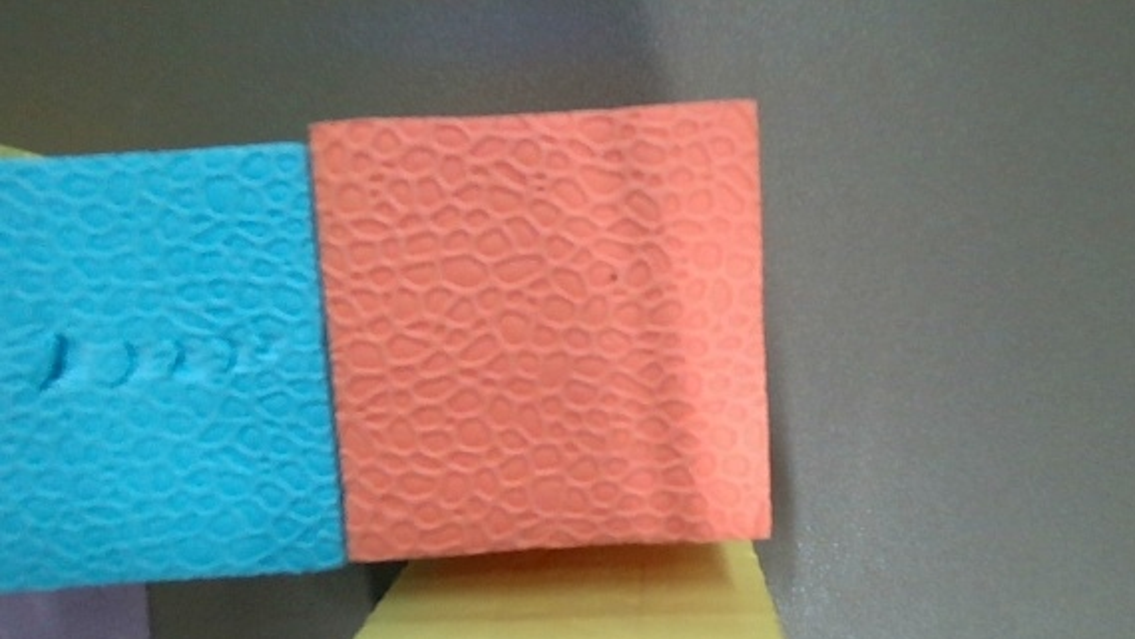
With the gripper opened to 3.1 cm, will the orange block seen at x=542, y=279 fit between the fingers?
No.
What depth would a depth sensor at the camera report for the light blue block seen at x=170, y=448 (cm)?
Approximately 10.4 cm.
